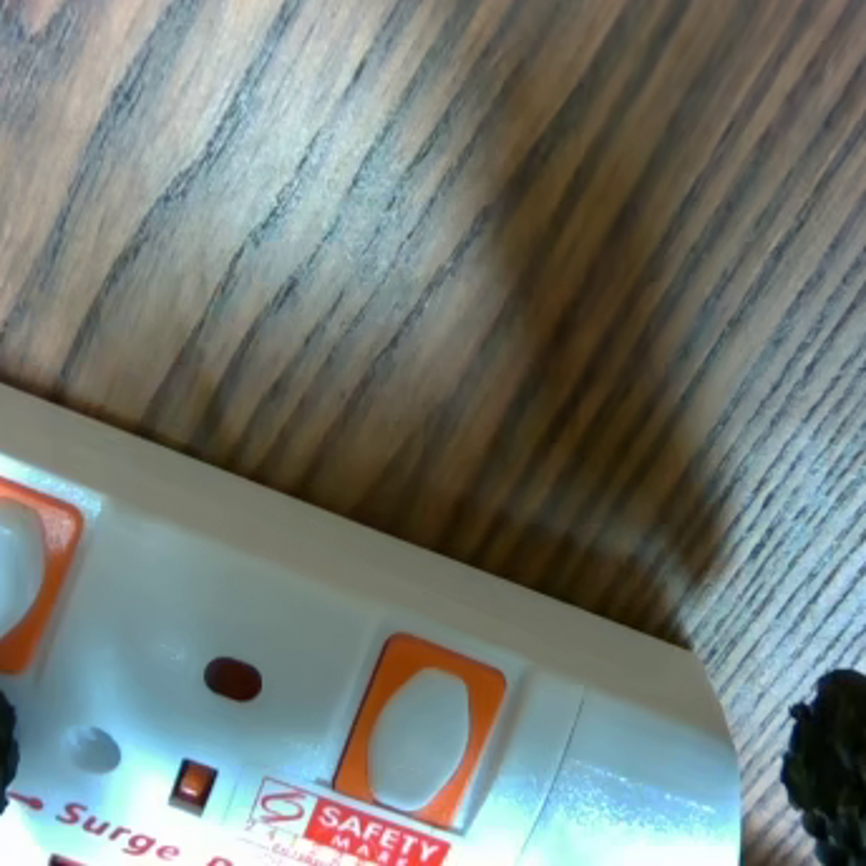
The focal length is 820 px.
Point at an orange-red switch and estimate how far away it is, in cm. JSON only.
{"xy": [431, 706], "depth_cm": 9.7}
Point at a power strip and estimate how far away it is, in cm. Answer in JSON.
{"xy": [308, 698], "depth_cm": 9.7}
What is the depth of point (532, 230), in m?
0.100
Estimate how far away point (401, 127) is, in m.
0.098
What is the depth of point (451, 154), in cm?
9.8
